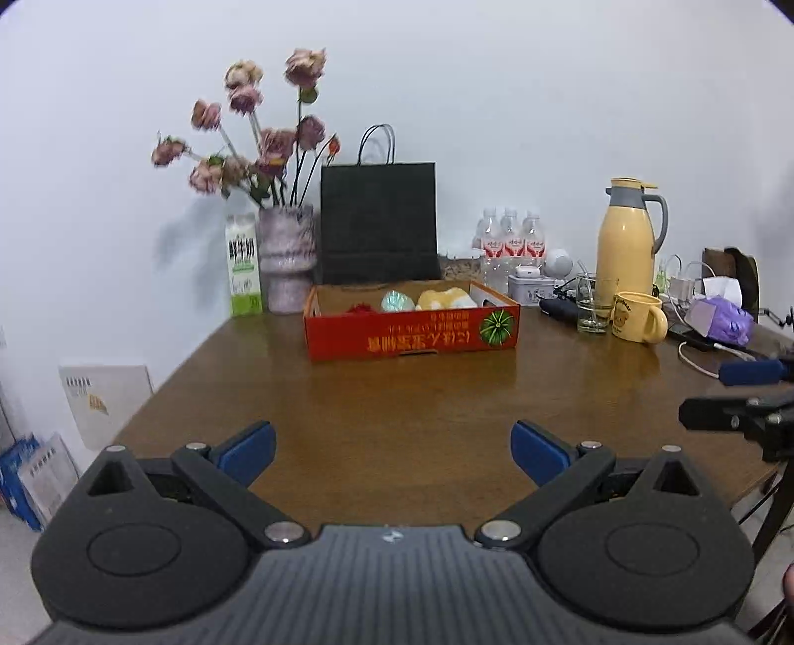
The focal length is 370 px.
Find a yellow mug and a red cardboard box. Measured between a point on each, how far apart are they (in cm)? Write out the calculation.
Yellow mug: pixel (638, 316), depth ≈ 56.8 cm
Red cardboard box: pixel (335, 334), depth ≈ 51.8 cm
Offset in the image plane ≈ 52.7 cm
Depth offset = 56.8 - 51.8 = 5.0 cm
Distance = sqrt(offset in the image plane^2 + depth offset^2) = sqrt(52.7^2 + 5.0^2) = 52.9 cm
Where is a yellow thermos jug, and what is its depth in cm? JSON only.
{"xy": [627, 245], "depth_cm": 64.7}
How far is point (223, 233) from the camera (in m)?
0.850
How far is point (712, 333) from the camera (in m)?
0.513
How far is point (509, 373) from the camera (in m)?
0.488
